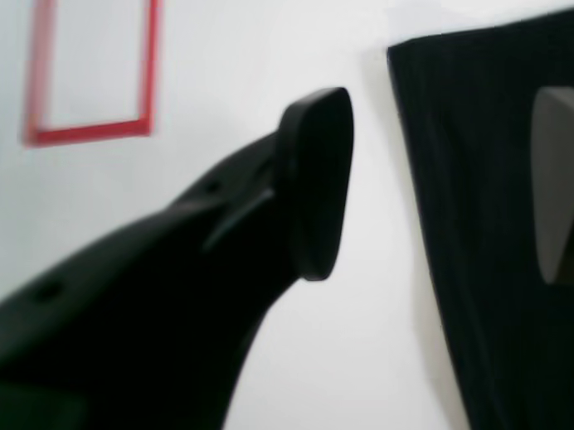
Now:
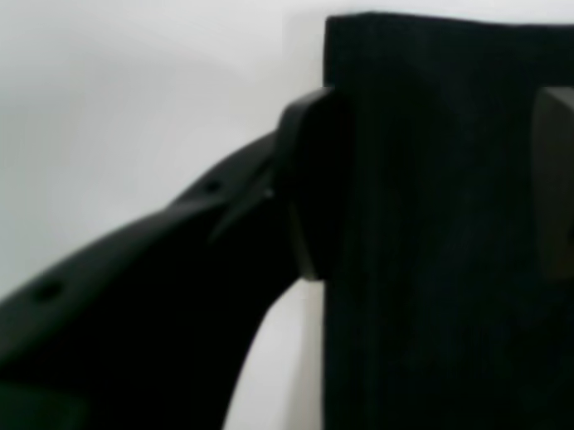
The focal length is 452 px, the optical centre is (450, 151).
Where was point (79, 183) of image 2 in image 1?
hidden
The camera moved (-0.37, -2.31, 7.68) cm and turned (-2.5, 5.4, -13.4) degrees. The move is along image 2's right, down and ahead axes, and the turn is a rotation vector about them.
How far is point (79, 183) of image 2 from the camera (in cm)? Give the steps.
In image 1: hidden, so can't triangulate
Estimated depth ~ 15.5 cm
